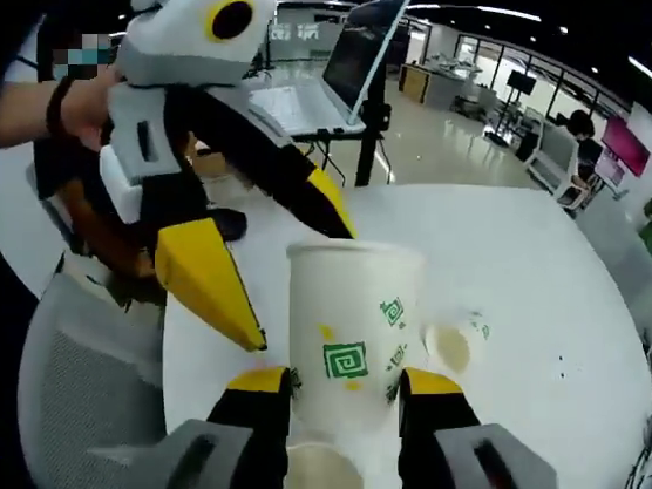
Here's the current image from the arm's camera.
Distance from camera: which is greater, point (489, 155) or point (388, 197)?

point (489, 155)

From this vantage point, how far off is point (514, 129)?

approximately 296.0 cm

Tell me the distance between point (388, 197) and point (534, 144).

approximately 349.7 cm

Which is farther out, point (534, 144) or point (480, 391)?

point (534, 144)

